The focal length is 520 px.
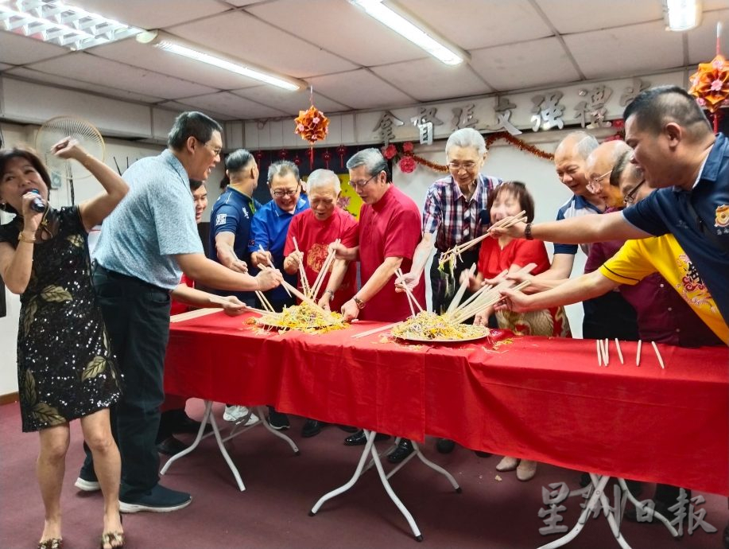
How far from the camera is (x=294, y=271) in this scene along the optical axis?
3.31 metres

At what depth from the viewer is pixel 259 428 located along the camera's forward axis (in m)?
3.61

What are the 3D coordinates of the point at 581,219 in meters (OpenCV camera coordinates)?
(0.84, -0.21, 2.00)

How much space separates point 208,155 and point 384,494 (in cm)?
189

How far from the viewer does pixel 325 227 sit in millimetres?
3303

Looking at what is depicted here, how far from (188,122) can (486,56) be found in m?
2.93

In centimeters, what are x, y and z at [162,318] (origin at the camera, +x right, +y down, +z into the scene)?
(-94, 21, 241)

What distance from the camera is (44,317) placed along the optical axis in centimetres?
202

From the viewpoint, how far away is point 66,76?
4746mm

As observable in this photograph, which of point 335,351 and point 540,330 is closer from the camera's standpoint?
point 335,351

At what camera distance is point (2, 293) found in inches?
181

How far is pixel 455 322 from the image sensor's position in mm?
2307

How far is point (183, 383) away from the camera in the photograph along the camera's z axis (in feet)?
8.71

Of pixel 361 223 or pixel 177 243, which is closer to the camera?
pixel 177 243

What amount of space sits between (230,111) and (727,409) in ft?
19.8

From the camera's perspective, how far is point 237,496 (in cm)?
267

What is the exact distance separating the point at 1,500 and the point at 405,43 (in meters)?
3.93

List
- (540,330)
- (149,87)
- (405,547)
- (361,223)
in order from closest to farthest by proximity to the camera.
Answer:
1. (405,547)
2. (540,330)
3. (361,223)
4. (149,87)

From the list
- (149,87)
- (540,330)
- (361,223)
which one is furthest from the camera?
(149,87)

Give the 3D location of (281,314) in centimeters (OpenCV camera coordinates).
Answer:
(-43, 21, 269)

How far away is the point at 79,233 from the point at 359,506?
1769 mm

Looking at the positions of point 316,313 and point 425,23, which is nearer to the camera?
point 316,313

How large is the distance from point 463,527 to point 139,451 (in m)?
1.52
